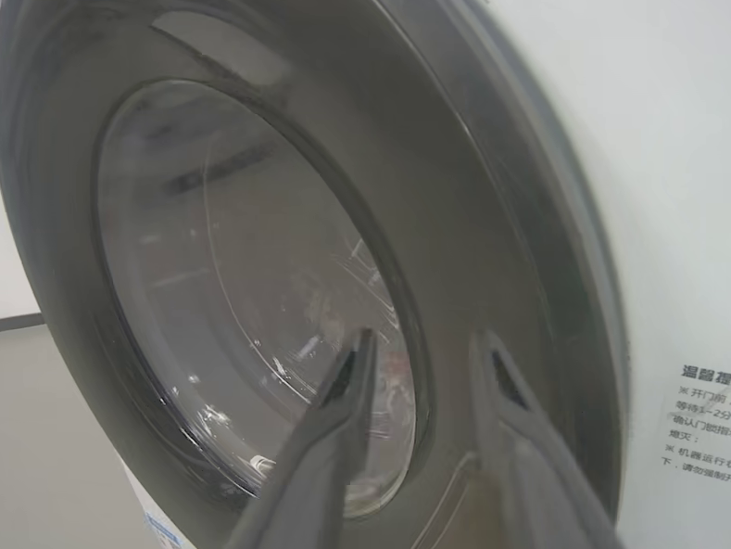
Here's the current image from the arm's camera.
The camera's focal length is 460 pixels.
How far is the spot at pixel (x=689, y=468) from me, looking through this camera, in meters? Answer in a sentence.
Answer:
From the viewpoint of this photo, the spot at pixel (x=689, y=468) is 0.158 meters away.
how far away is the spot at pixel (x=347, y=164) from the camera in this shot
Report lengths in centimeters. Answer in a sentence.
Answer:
The estimated depth of the spot at pixel (x=347, y=164) from the camera is 16.8 centimeters.
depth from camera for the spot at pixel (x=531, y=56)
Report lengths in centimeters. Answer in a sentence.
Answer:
The depth of the spot at pixel (x=531, y=56) is 14.9 centimeters.
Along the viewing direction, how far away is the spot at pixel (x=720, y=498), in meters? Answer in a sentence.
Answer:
In this image, the depth of the spot at pixel (x=720, y=498) is roughly 0.153 meters.
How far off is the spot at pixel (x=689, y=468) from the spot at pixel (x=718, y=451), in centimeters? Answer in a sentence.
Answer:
The distance from the spot at pixel (x=718, y=451) to the spot at pixel (x=689, y=468) is 1.4 centimeters.
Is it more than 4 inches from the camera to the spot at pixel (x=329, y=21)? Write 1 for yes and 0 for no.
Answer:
1
